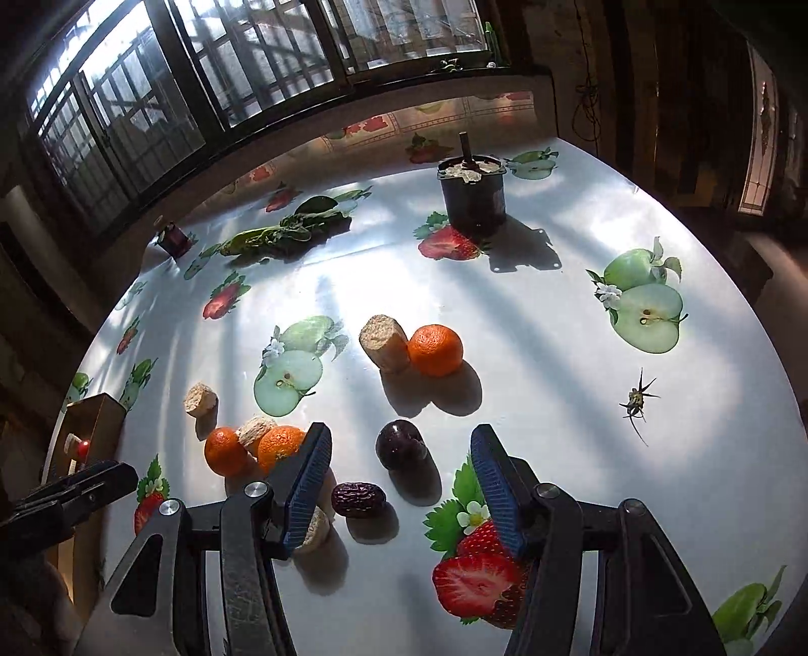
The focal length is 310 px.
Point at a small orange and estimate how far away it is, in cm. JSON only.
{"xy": [436, 347], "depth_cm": 17.0}
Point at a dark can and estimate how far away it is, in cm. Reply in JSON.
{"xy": [475, 206], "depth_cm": 24.6}
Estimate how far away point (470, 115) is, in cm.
39.4
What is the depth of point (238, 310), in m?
0.30
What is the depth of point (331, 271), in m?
0.29
